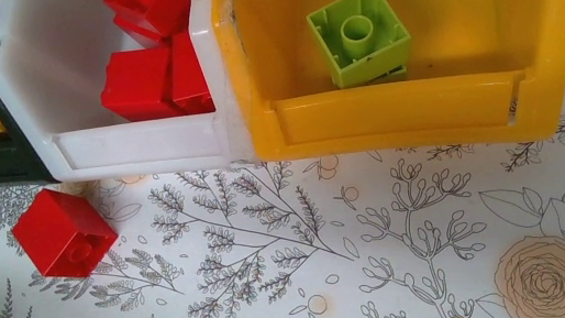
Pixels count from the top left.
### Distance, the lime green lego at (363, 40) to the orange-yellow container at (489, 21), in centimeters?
7.4 cm

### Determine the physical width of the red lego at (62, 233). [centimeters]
4.8 cm

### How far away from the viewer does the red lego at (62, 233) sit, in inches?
8.9 in

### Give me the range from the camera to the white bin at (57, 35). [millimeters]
230 mm

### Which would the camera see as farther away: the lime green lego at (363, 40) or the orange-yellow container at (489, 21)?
The orange-yellow container

